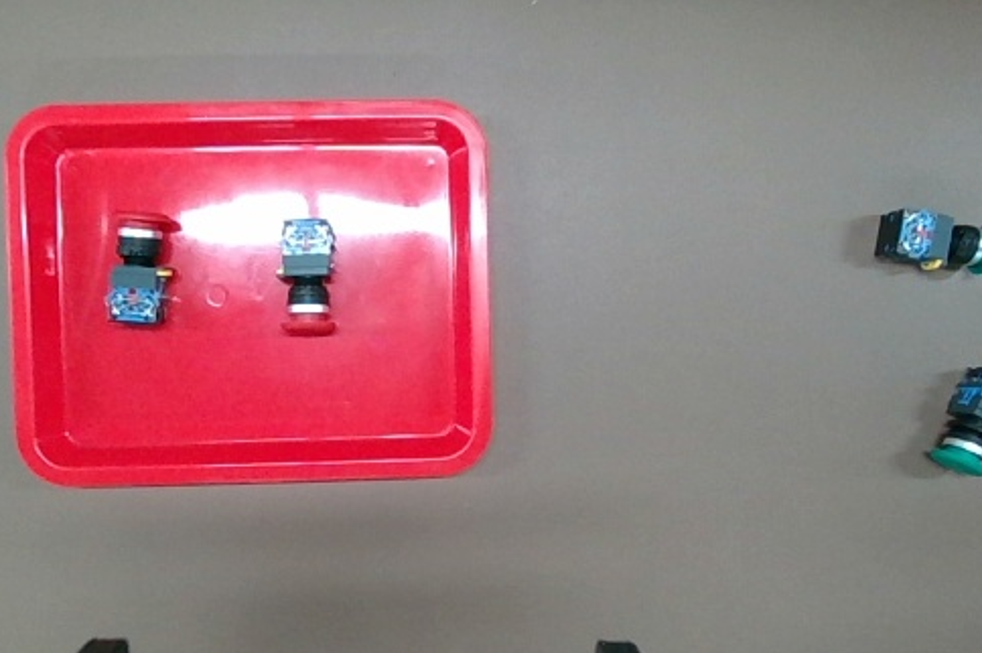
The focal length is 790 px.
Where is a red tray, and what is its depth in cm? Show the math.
Position in the image: (197, 398)
Edges: (11, 297), (488, 286)
Apparent size = sqrt((488 - 11)**2 + (297 - 286)**2) = 477 px
Real size ~ 32.9 cm
Distance = focal length * real size / apparent size = 790 * 32.9 / 477 = 54.5 cm
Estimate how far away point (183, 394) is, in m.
0.572
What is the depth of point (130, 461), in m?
0.552
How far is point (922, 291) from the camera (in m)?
0.596
